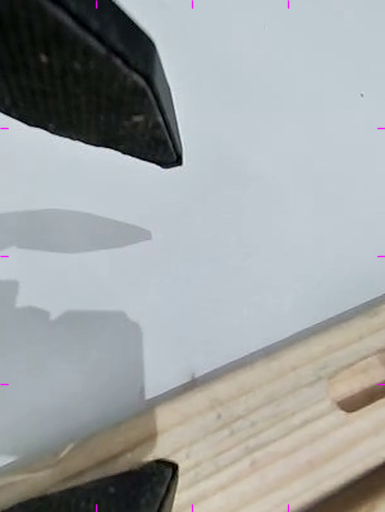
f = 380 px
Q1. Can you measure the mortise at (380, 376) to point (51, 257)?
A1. ~11.4 centimeters

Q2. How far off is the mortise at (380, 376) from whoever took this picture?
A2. The camera is 11.1 centimeters from the mortise at (380, 376).

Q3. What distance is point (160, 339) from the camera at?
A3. I'd estimate 12.6 centimeters.

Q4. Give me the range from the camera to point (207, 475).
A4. 9.3 centimeters, roughly.

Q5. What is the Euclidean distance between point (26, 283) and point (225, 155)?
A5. About 9.6 centimeters.

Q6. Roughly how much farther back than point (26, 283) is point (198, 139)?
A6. 4.2 centimeters behind.

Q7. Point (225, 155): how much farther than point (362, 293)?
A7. Depth difference is 2.9 centimeters.

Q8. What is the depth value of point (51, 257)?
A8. Approximately 13.8 centimeters.

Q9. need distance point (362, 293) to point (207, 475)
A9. 8.6 centimeters or so.

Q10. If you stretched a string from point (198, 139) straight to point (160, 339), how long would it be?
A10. The distance is about 9.1 centimeters.

